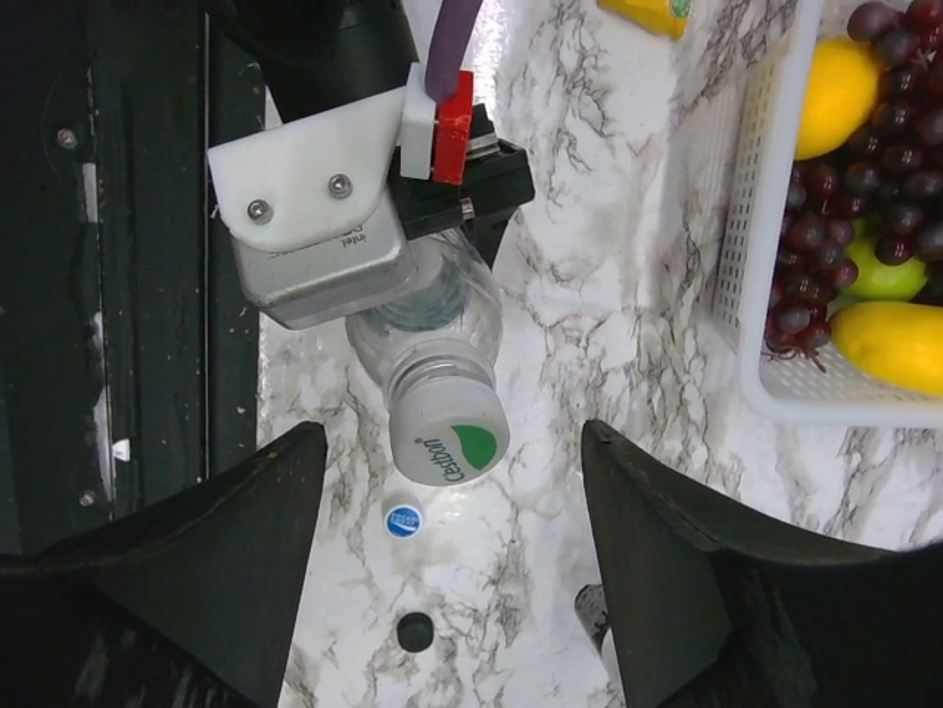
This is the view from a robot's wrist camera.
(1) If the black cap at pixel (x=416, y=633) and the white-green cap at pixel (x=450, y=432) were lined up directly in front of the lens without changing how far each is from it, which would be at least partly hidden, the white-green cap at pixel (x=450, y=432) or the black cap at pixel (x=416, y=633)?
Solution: the black cap
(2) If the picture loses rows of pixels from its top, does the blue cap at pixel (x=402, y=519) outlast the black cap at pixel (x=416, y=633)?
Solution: no
